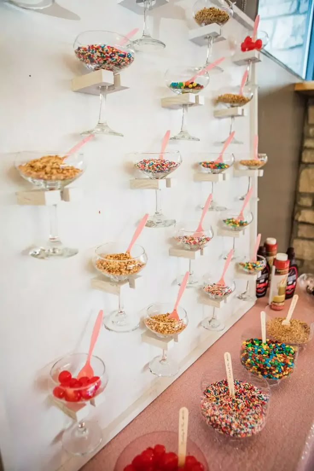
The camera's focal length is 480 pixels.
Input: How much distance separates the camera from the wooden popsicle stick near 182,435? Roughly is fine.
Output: Its depth is about 81cm.
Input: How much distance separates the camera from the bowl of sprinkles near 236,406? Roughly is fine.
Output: Its depth is about 96cm.
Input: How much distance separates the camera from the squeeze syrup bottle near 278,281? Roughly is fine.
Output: Its depth is about 146cm.
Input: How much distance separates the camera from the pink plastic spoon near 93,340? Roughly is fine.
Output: Its depth is about 85cm.
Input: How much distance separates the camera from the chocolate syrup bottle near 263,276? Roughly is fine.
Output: Its depth is about 154cm.
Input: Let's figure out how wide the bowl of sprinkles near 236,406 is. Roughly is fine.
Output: Maybe 14cm.
